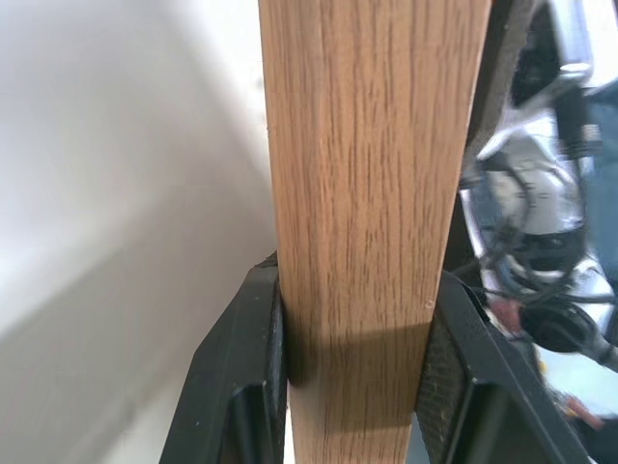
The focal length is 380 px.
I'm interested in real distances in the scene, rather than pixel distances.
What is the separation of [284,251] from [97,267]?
3.83 inches

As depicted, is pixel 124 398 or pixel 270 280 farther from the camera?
pixel 124 398

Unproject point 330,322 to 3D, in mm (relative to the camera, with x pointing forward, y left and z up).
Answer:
(65, -4, -15)

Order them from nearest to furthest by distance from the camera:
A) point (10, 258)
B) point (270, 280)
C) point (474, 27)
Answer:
1. point (474, 27)
2. point (270, 280)
3. point (10, 258)

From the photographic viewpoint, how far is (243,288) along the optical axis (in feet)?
0.244

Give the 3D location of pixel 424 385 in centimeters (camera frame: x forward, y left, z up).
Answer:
(7.3, -2.2, -2.9)

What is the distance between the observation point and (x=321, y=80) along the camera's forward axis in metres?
0.051

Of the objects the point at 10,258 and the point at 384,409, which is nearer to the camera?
the point at 384,409

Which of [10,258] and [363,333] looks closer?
[363,333]

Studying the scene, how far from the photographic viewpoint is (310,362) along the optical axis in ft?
0.233

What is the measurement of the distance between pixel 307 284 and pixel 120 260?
10.6 centimetres

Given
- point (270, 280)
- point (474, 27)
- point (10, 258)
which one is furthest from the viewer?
point (10, 258)

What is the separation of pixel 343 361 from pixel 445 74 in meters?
0.050

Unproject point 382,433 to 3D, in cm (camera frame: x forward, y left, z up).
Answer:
(8.1, -1.6, -4.3)

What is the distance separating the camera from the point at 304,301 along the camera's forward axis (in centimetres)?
6.6

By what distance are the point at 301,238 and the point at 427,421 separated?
0.044 m

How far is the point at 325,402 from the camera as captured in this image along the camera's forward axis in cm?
7.4

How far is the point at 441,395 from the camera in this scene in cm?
6.4

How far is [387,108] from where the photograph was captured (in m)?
0.053

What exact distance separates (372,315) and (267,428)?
2.5cm

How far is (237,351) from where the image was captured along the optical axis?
0.199 feet

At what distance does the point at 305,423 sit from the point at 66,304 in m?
0.089

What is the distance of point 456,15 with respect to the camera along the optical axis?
50 mm
